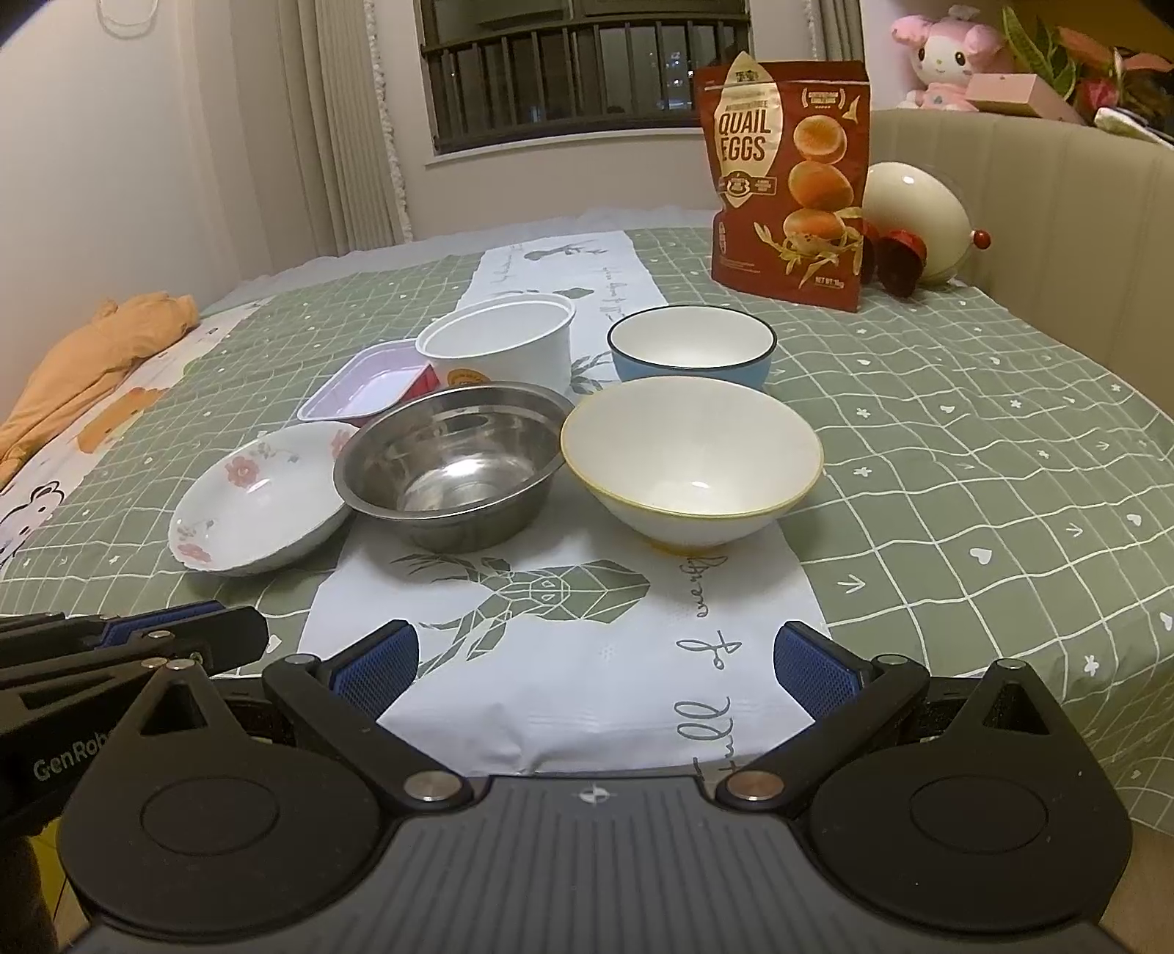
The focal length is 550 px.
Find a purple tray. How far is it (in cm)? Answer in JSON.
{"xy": [367, 382], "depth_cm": 58.0}
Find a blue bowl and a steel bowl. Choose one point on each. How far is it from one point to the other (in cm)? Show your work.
Blue bowl: pixel (690, 346), depth ≈ 48.9 cm
Steel bowl: pixel (456, 463), depth ≈ 41.4 cm
Offset across the image ≈ 22.7 cm
Depth offset = 48.9 − 41.4 = 7.5 cm
Distance = √(offset across the image² + depth offset²) = √(22.7² + 7.5²) = 23.9 cm
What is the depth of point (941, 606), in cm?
26.3
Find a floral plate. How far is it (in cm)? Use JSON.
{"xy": [257, 500], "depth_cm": 41.7}
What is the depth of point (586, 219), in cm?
126.9
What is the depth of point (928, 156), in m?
0.768
